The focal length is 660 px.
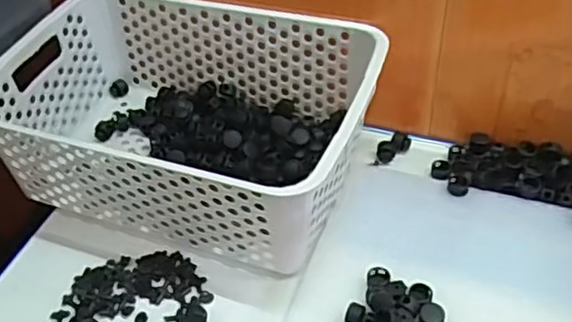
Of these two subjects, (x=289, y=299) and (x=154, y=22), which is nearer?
(x=289, y=299)

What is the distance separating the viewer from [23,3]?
1.949 ft

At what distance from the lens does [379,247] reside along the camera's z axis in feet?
1.69

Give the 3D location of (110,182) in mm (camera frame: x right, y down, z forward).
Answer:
(-137, 17, 513)

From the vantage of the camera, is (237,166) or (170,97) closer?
(237,166)

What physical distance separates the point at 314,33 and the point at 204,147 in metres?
0.14

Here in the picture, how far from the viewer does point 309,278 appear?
507mm

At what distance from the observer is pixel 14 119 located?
22.68 inches

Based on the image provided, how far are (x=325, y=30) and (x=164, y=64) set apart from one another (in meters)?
0.18

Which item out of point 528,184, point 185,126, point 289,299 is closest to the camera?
point 289,299

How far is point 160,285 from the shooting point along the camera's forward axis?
0.52 meters

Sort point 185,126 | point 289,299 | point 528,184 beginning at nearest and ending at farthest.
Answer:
point 289,299
point 528,184
point 185,126

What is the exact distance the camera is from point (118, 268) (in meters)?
0.53

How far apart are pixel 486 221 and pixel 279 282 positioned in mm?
170

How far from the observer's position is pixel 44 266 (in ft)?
1.75

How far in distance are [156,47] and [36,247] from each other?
0.751 feet

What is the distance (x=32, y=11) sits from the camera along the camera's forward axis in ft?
1.99

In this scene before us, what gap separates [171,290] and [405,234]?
18.8cm

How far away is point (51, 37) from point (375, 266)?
14.14 inches

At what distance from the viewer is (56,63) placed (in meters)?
0.62

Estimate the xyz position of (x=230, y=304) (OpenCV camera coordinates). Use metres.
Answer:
(-0.042, 0.109, 0.505)

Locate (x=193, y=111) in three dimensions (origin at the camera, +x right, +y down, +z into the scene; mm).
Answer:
(-89, -47, 638)

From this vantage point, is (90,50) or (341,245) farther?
(90,50)
